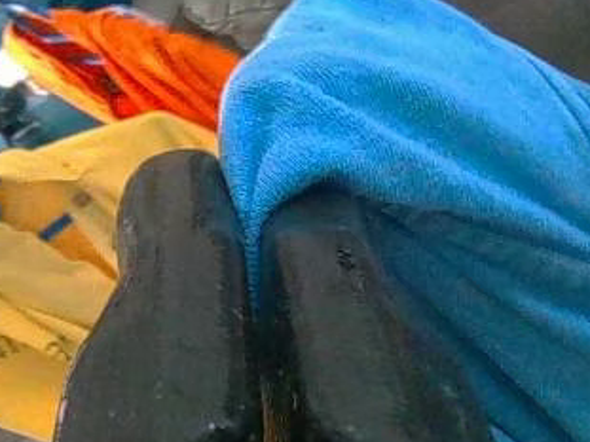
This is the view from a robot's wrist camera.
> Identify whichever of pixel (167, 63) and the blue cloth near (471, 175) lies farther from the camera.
pixel (167, 63)
